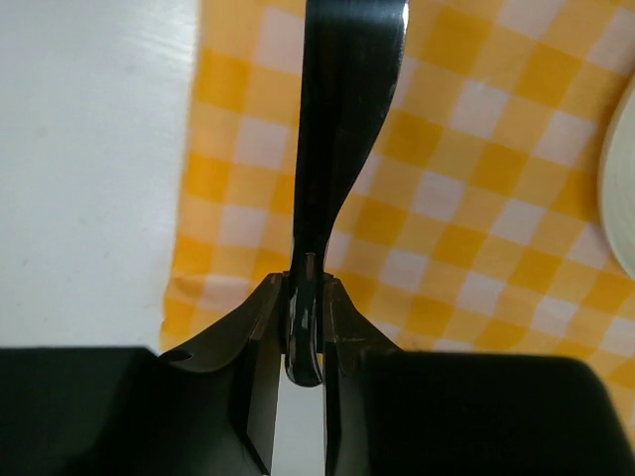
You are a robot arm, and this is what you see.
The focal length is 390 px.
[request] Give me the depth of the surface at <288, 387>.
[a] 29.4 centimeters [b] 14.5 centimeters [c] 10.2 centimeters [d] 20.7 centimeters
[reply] [a] 29.4 centimeters
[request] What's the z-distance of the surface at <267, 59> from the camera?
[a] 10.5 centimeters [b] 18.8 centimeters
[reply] [b] 18.8 centimeters
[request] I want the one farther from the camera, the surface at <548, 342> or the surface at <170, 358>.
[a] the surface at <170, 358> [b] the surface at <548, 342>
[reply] [b] the surface at <548, 342>
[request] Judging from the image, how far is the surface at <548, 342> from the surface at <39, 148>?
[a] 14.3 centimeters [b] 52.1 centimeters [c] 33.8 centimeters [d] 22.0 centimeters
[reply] [c] 33.8 centimeters
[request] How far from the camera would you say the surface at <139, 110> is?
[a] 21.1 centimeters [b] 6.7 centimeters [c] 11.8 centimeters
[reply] [a] 21.1 centimeters
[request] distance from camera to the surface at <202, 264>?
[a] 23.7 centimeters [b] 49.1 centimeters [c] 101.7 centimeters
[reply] [a] 23.7 centimeters
